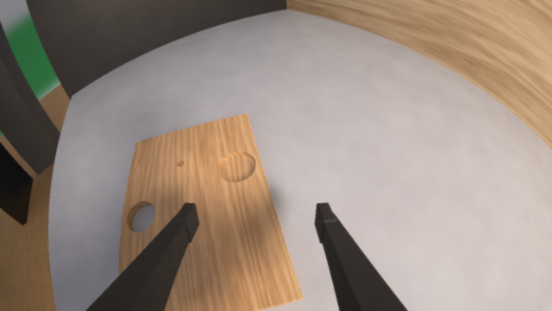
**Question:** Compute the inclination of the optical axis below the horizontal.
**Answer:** 49 degrees

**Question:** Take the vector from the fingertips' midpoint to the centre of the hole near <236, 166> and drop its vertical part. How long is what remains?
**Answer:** 7 centimetres

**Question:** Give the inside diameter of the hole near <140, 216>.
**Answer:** 3 centimetres

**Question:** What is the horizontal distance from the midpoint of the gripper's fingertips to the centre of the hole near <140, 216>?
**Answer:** 12 centimetres

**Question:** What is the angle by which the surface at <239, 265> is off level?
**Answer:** 0 degrees

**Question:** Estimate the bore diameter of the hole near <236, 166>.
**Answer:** 4 centimetres

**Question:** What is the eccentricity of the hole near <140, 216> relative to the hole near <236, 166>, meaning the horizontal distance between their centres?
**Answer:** 10 centimetres

